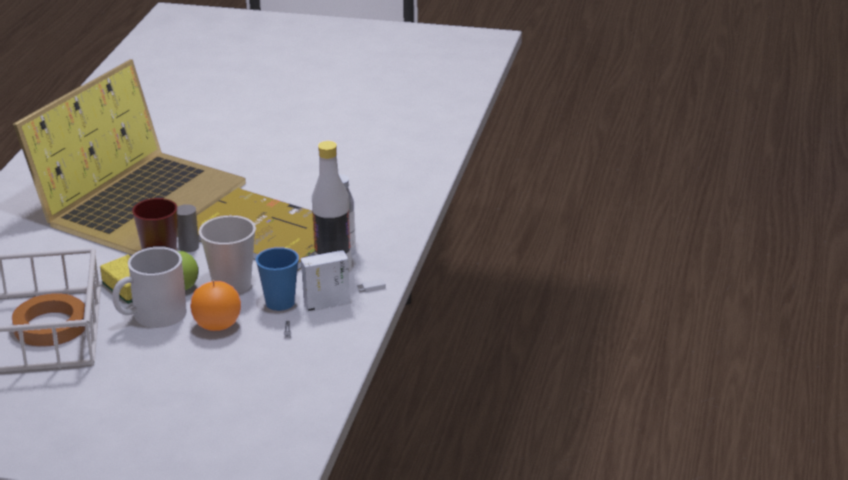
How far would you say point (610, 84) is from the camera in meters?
5.197

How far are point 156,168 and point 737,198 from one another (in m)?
1.996

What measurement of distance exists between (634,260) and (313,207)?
1.734 m

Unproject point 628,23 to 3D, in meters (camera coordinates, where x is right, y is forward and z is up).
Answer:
(0.676, 5.595, 0.716)

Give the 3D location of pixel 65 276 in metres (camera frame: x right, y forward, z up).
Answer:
(-0.579, 2.732, -0.059)

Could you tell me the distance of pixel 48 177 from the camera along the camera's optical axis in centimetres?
292.2

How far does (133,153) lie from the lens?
3089 millimetres

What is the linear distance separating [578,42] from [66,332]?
3136 mm

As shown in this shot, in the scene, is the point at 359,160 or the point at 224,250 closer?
the point at 224,250

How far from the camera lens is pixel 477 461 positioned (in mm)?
3611

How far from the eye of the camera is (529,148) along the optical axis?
484.2cm

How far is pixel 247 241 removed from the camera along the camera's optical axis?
106.00 inches

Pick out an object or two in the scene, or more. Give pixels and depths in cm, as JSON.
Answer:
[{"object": "laptop", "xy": [109, 161], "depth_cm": 304.0}]

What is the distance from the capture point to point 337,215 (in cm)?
272.2

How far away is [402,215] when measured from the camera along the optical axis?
2954 millimetres

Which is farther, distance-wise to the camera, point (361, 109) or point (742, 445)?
point (742, 445)

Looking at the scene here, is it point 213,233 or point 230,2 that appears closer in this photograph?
point 213,233

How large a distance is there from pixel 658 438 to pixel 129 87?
54.89 inches
